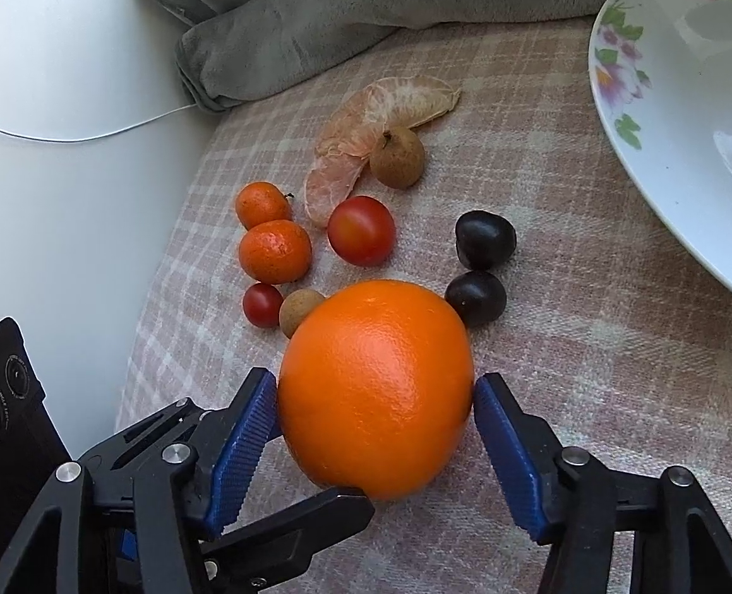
The point at (106, 120) to the large orange seen at (375, 385), how far?

About 41.0 cm apart.

I need the actual distance from the point at (408, 205) to the flowered white bowl seen at (621, 50), not the on-screen one.

12.4 cm or so.

Range to the flowered white bowl seen at (621, 50)?

Depth: 10.2 cm.

Find the depth of the large orange seen at (375, 385).

I'd say 10.1 cm.

What depth would a depth sensor at the camera report for the point at (398, 129)?

I'd estimate 17.2 cm.

